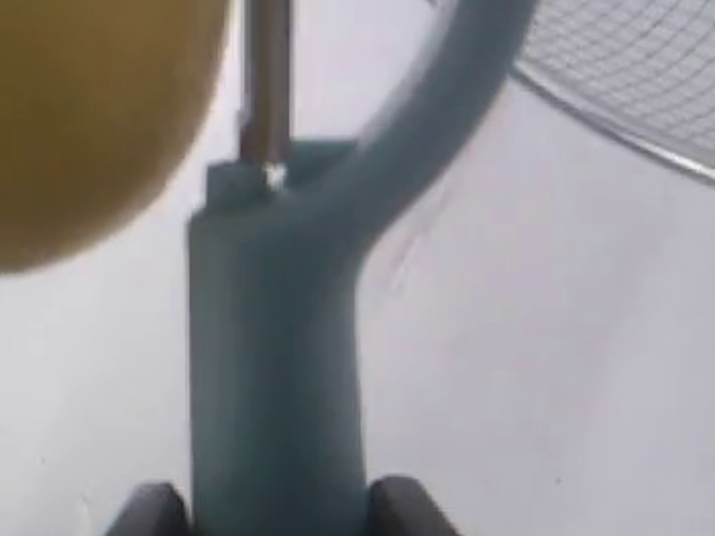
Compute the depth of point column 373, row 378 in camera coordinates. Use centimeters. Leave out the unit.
35.5
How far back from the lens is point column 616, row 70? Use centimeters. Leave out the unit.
31.1
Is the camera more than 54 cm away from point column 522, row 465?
no
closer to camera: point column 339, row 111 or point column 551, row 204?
point column 551, row 204
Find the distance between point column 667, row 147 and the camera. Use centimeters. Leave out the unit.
29.7
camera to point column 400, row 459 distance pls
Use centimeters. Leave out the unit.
34.4
